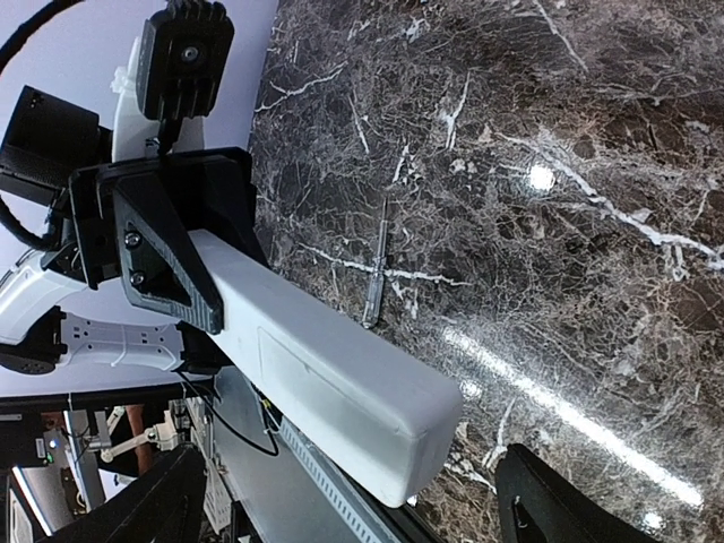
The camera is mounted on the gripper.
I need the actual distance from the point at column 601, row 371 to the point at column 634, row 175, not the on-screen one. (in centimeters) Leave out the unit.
12.7
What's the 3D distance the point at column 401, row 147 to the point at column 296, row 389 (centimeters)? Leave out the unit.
30.4
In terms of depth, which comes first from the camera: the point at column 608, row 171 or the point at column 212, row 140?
point at column 608, row 171
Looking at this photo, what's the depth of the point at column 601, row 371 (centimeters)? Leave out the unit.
21.2
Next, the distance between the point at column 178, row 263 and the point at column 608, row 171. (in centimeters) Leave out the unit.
24.8
